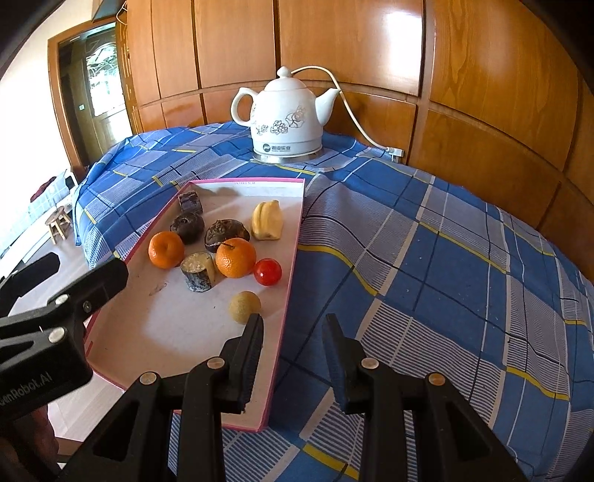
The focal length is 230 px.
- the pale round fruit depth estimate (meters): 0.178
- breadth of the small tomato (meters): 0.026
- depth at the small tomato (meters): 0.204
